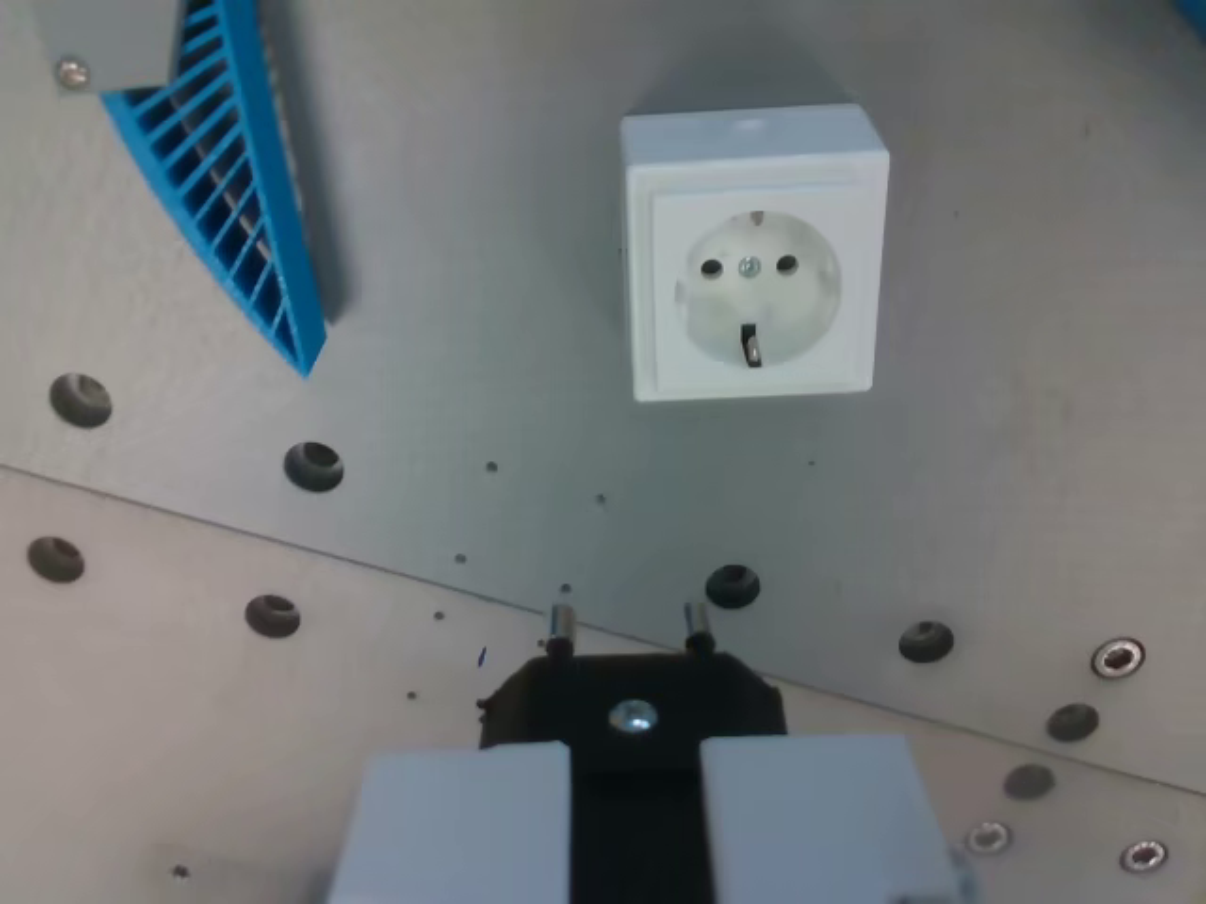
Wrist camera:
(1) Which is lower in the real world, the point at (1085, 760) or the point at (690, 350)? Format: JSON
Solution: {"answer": "point at (1085, 760)"}
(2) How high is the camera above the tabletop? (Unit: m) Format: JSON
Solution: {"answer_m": 0.311}
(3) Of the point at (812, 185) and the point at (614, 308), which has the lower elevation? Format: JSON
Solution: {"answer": "point at (614, 308)"}
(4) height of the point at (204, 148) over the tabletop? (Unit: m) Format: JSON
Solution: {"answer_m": 0.026}
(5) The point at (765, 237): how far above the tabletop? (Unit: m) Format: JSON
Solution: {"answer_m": 0.036}
